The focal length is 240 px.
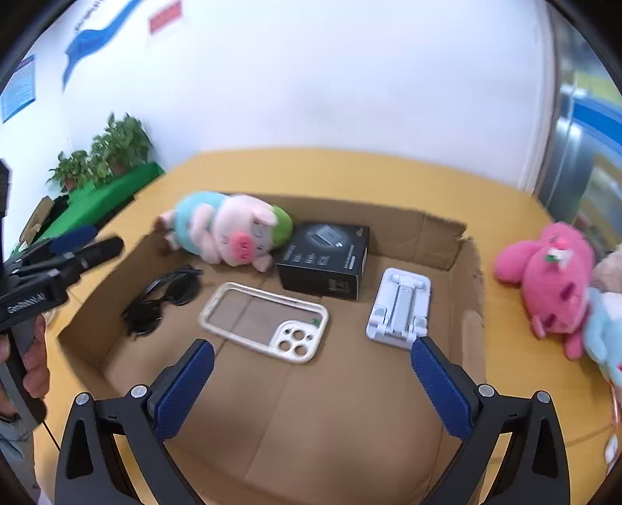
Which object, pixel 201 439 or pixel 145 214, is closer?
pixel 201 439

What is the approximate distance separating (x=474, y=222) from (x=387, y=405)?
1.401ft

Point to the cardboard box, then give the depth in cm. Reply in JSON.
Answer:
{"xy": [331, 420], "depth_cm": 19.1}

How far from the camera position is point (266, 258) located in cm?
32.7

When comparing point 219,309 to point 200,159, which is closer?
point 219,309

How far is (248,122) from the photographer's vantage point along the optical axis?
745 millimetres

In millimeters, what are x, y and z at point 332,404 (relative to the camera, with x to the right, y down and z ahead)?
(20, 129, 202)

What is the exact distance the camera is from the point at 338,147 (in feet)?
2.41

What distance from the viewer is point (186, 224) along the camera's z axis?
30.5 centimetres

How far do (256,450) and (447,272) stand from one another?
330mm

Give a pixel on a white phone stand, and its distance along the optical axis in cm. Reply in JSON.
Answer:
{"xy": [400, 311], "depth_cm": 24.7}

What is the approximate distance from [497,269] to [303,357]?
0.32m

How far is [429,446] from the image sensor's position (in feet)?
0.52

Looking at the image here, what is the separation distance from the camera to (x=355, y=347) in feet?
0.81

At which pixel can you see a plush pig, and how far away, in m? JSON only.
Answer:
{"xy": [229, 229], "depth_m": 0.293}

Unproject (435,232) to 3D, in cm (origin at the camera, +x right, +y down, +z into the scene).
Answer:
(17.1, -5.2, 29.4)

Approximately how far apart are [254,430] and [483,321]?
0.24m

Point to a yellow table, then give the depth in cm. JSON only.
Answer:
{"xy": [350, 171], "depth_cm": 59.4}

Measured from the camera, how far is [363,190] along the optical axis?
1.674 ft

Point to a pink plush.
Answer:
(552,272)

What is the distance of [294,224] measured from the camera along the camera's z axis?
1.147 feet

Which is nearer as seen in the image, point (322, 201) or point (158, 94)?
point (322, 201)

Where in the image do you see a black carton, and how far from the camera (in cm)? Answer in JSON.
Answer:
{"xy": [325, 258], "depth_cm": 27.8}
